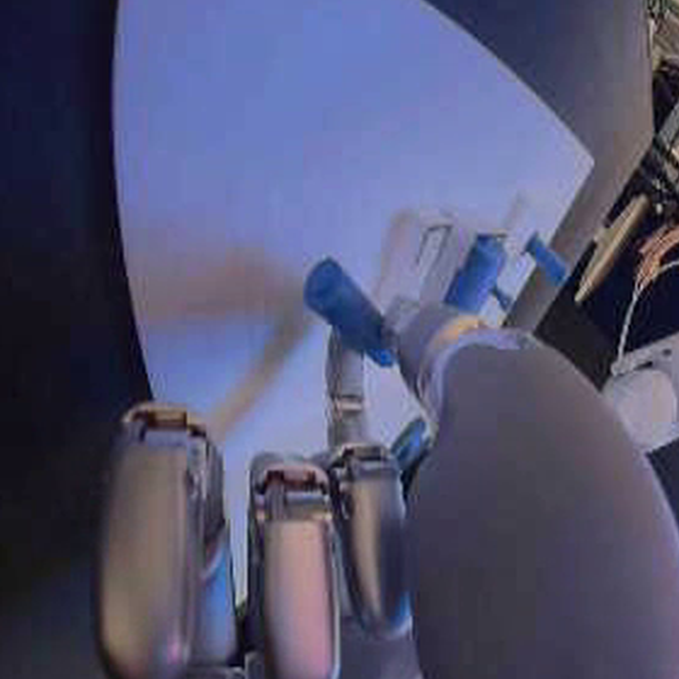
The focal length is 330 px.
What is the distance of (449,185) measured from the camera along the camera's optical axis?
5.97 inches

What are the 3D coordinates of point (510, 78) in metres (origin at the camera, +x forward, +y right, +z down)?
(0.129, 0.075, -0.106)

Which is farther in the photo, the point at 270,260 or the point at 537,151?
the point at 537,151

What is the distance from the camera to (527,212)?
8.78 inches

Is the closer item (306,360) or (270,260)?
(270,260)

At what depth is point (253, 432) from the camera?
0.530 feet

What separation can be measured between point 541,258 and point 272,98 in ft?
0.790

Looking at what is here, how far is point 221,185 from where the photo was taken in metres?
0.089

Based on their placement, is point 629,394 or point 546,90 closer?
point 546,90

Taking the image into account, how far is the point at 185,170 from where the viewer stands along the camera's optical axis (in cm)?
8.0

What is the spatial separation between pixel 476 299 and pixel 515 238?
0.096m

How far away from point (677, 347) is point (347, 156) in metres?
0.451

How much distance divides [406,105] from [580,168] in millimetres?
257

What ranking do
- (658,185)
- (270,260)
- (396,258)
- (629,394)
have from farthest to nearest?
(658,185) → (629,394) → (396,258) → (270,260)

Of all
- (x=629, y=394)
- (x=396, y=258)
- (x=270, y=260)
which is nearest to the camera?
(x=270, y=260)

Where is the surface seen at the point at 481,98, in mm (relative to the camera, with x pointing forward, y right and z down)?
(128, 58, -91)

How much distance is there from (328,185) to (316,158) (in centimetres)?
1.1

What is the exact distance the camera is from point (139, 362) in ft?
0.335

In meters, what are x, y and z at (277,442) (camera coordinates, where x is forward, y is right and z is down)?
(0.182, -0.036, 0.046)

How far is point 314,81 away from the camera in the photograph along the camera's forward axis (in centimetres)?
8.8

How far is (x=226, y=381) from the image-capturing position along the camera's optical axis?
0.429 ft

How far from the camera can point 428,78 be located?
0.354 ft

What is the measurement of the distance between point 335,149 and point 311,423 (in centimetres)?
12.8
